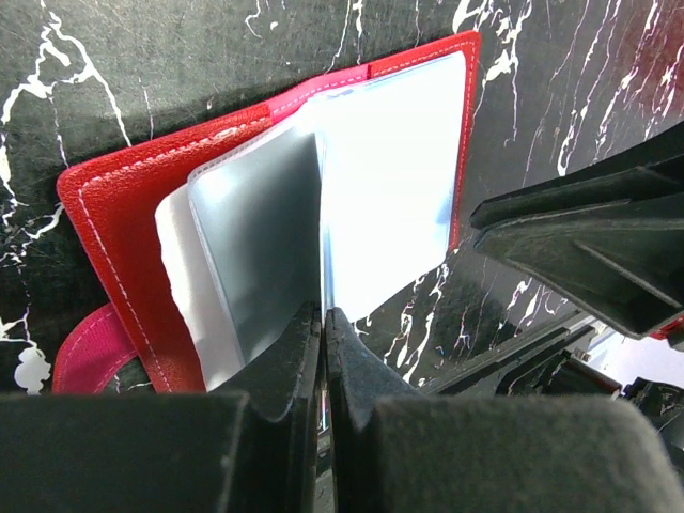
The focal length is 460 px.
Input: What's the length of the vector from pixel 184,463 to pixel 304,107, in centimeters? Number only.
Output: 12.3
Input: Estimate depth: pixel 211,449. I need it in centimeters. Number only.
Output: 3.1
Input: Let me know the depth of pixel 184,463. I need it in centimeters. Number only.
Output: 3.0
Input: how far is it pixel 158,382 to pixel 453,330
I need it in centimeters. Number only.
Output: 19.5
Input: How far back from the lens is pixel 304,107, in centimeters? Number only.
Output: 13.8
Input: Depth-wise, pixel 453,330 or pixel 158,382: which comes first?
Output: pixel 158,382
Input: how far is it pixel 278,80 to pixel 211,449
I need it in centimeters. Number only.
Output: 12.6
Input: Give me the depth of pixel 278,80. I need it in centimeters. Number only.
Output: 13.8
